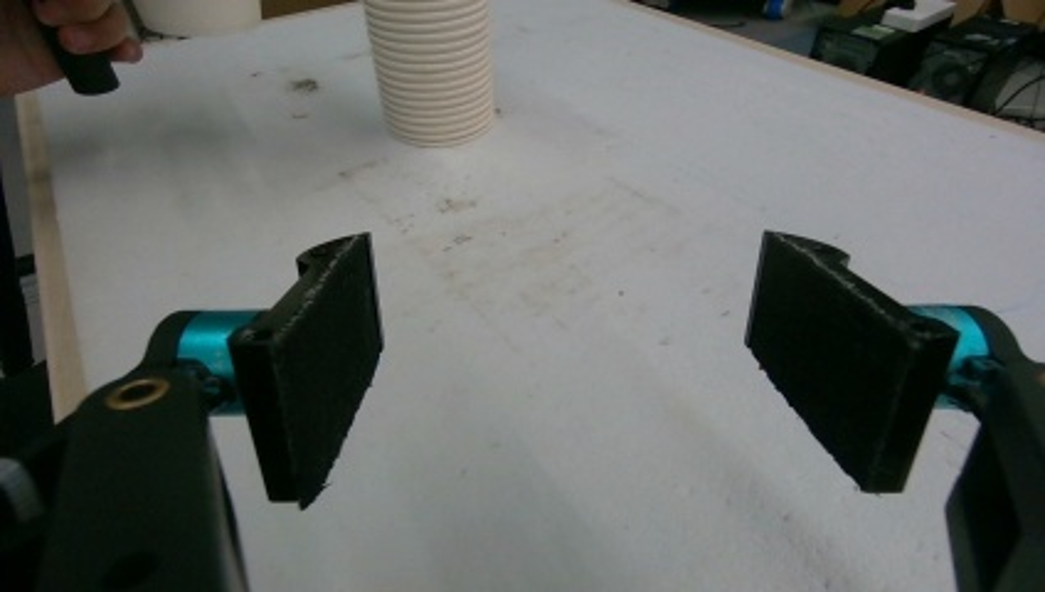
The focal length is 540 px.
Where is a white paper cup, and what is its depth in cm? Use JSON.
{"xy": [430, 33], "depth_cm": 29.1}
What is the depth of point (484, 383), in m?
0.202
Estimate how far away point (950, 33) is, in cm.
135.4
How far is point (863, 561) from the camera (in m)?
0.154
